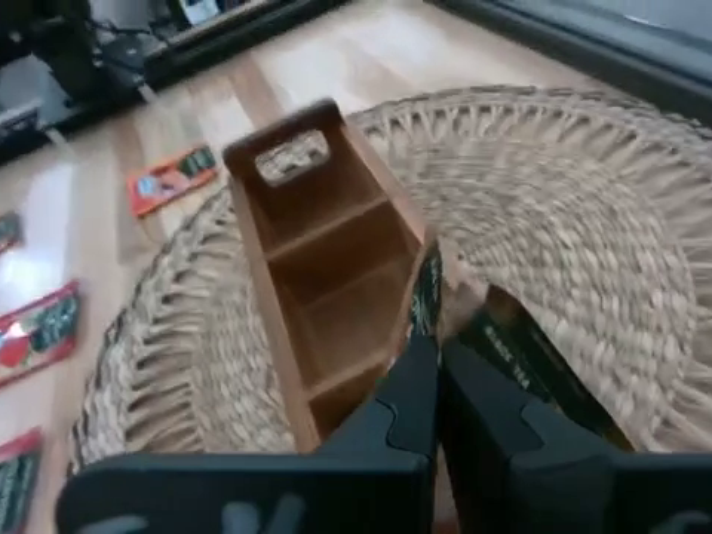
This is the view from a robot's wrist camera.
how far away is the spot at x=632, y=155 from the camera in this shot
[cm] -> The spot at x=632, y=155 sits about 26.2 cm away.
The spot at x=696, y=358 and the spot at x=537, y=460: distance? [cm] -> ~16.9 cm
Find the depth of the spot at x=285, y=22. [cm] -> Roughly 57.5 cm from the viewpoint.
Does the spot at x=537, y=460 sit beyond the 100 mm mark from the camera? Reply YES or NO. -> NO
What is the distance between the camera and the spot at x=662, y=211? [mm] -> It's roughly 230 mm from the lens.
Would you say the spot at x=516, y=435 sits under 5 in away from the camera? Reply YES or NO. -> YES
